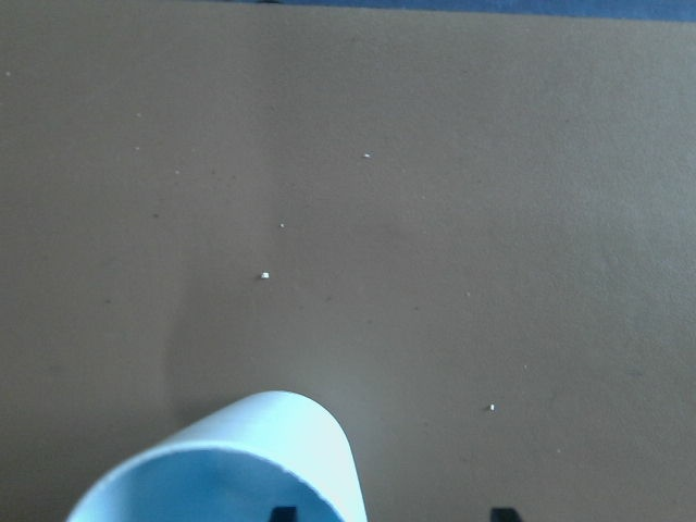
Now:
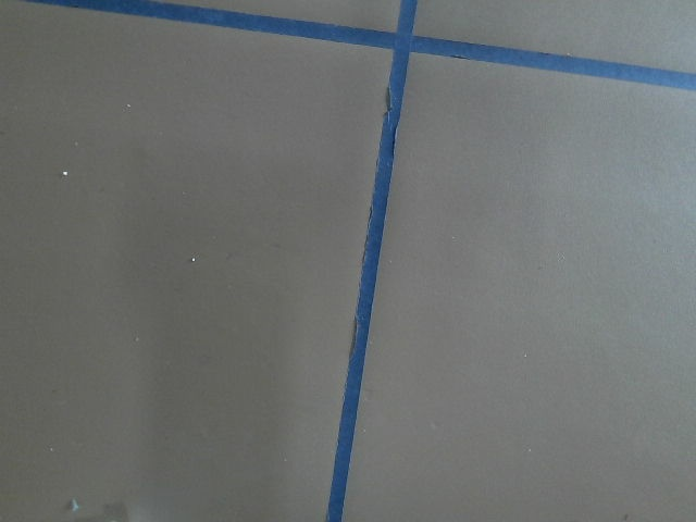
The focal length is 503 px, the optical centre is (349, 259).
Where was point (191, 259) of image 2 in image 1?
[488, 405]
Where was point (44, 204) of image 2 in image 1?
[231, 330]
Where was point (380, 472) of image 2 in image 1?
out of view
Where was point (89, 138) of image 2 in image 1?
[303, 214]
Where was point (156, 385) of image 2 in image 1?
out of view
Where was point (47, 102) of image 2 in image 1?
[230, 161]
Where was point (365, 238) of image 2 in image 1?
out of view
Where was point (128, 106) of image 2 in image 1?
[367, 156]
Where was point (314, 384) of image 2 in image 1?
out of view
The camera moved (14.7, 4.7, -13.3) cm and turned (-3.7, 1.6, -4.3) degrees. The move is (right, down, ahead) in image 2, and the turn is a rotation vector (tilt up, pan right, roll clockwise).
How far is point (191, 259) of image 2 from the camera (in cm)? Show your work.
Same point in image 1: (488, 405)
Lens distortion: small
With the camera's turn undone = (488, 405) rotated by (3.7, -1.6, 4.3) degrees = (461, 379)
Parallax in x = 461 - 191 = 270 px
Pixels from centre = 461 - 349 = 112 px
Depth = (focal length * move right - pixels from centre * move ahead) / parallax = (503 * 14.7 - 112 * (-13.3)) / 270 = (7394.1 - (-1489.6)) / 270 = 8883.7 / 270 = 32.9 cm
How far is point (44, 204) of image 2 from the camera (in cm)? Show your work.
Same point in image 1: (231, 330)
Lens distortion: small
With the camera's turn undone = (231, 330) rotated by (3.7, -1.6, 4.3) degrees = (213, 288)
Parallax in x = 213 - 44 = 169 px
Pixels from centre = 213 - 349 = -136 px
Depth = (focal length * move right - pixels from centre * move ahead) / parallax = (503 * 14.7 - (-136) * (-13.3)) / 169 = (7394.1 - 1808.8) / 169 = 5585.3 / 169 = 33.0 cm
